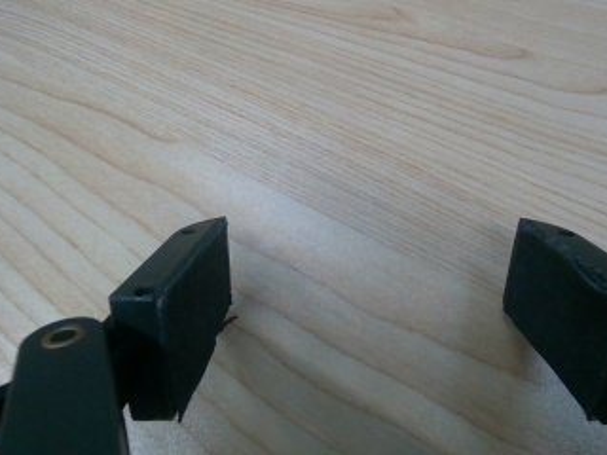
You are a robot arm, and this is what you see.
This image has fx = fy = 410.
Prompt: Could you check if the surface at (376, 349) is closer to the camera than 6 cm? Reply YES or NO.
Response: NO

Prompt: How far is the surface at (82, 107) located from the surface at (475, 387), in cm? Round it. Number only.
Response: 15

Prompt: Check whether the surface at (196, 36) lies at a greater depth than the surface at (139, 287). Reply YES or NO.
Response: YES

